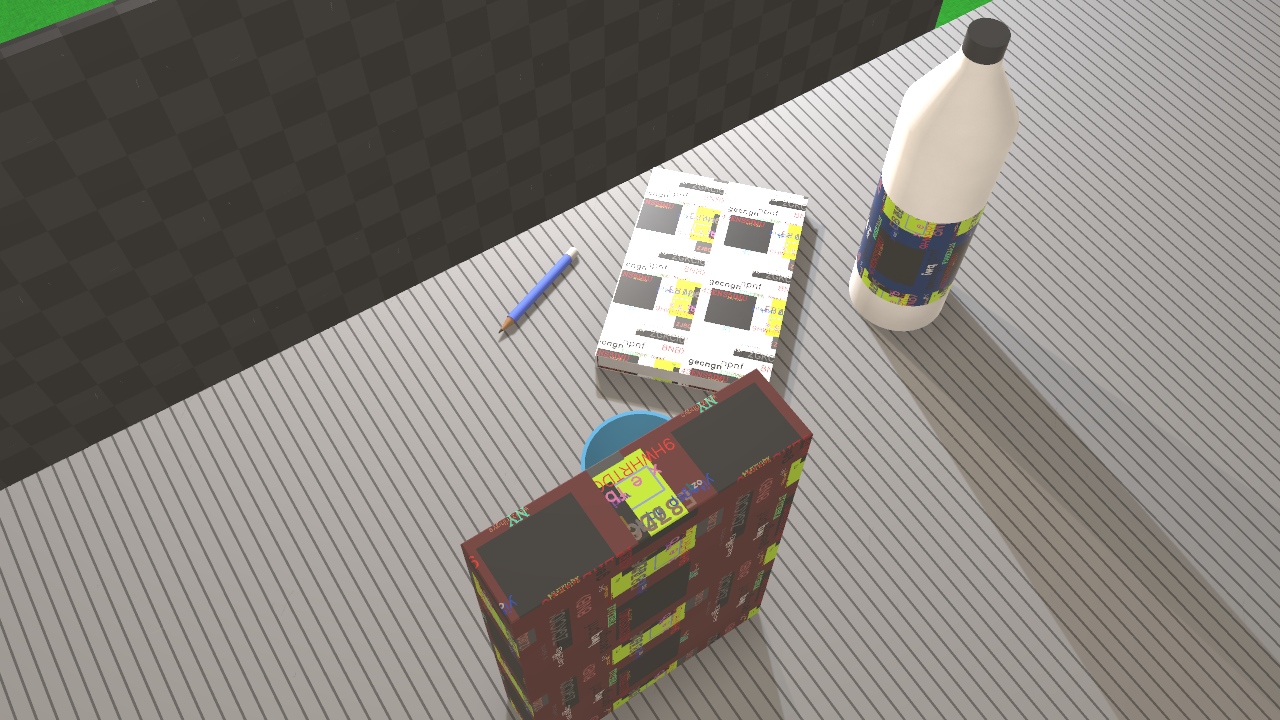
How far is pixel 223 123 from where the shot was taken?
1165 mm

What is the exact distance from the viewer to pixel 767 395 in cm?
64.4

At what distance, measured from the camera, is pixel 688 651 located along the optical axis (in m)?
0.84

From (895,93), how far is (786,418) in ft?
2.16

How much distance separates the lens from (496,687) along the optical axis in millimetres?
848

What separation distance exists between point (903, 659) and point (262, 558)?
510 mm

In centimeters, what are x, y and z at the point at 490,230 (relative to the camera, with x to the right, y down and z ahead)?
(-20.7, -17.9, 155.7)

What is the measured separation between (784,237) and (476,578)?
0.55m

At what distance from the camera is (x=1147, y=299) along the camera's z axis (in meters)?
1.05

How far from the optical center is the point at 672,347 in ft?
3.24

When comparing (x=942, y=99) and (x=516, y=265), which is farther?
(x=516, y=265)

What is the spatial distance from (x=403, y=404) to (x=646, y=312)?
0.748ft

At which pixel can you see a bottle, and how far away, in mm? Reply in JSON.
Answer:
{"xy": [936, 182], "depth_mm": 856}

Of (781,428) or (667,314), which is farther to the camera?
(667,314)

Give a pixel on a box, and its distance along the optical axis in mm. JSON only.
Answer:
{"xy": [640, 555], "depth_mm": 611}

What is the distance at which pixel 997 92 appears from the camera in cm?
80.7

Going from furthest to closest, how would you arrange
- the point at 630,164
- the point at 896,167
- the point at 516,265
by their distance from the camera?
the point at 630,164 → the point at 516,265 → the point at 896,167

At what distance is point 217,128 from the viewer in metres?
1.17

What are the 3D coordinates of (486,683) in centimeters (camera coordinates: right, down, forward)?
(-11.6, 24.4, 85.0)
